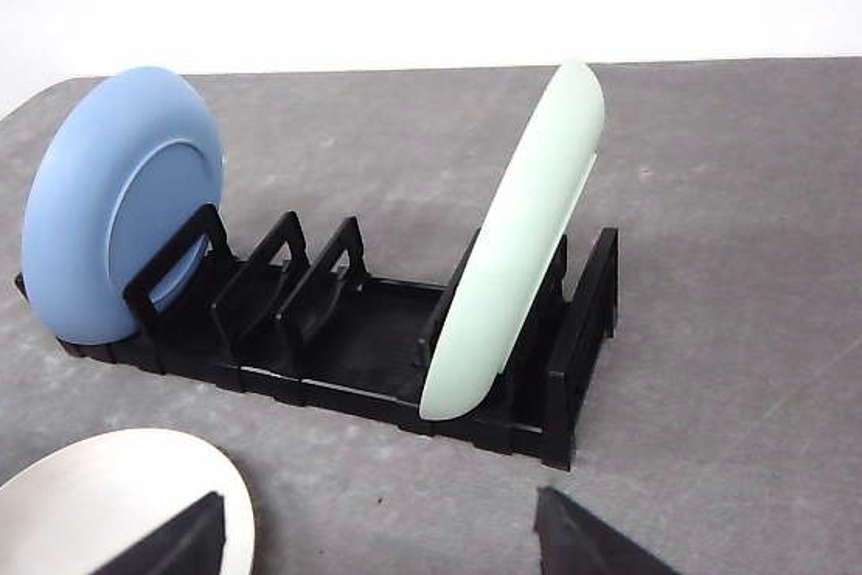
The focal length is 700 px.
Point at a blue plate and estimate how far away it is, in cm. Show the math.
Position in the image: (132, 160)
Edge pixels: (39, 318), (190, 86)
Apparent span = sqrt((190 - 39)**2 + (318 - 86)**2) = 277 px
Real span ~ 17.7 cm
Depth = focal length * real span / apparent span = 700 * 17.7 / 277 = 44.7 cm
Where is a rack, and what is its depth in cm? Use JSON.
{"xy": [328, 334], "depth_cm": 49.2}
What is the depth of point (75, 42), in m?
0.920
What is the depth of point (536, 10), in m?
0.676
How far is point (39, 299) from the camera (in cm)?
42.4
